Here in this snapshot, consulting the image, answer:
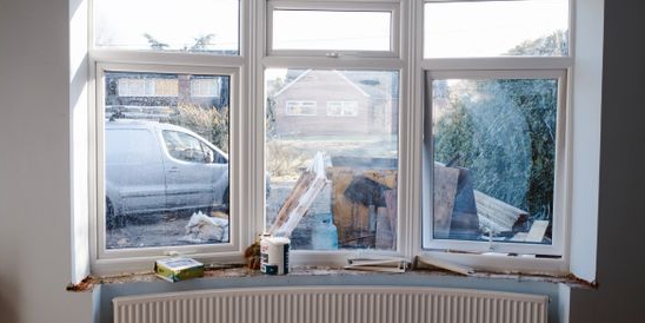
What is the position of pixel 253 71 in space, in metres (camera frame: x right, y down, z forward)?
(-0.40, -0.53, 2.96)

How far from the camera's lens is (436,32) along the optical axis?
302cm

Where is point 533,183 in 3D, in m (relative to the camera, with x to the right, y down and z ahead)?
(1.25, 0.13, 3.01)

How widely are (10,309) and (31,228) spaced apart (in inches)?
16.4

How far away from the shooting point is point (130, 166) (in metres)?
2.84

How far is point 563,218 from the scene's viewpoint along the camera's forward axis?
2.95m

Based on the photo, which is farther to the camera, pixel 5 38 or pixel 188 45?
pixel 188 45

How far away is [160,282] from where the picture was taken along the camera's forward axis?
2723 millimetres

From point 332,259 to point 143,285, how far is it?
3.53 feet

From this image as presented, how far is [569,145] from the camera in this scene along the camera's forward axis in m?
2.91

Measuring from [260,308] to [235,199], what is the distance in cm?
64

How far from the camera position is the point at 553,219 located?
2.99 metres

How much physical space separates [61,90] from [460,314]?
2.36m

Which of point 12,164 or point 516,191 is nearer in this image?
point 12,164

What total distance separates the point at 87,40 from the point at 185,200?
3.32 ft

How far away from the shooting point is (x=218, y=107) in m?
2.96

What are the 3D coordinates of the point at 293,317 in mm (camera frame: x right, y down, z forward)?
(-158, 853, 2783)

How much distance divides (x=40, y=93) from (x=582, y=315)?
9.75ft

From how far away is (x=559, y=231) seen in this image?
9.75 feet

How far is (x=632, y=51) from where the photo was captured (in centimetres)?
262
